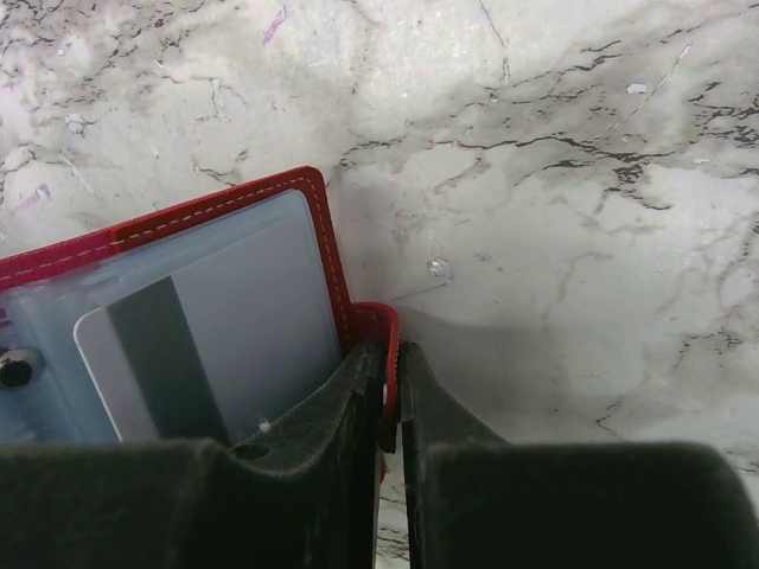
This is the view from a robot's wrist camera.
> left shift needed to align gripper with the metal snap at column 17, row 364?
yes
> Find the depth of the metal snap at column 17, row 364.
9.8 centimetres
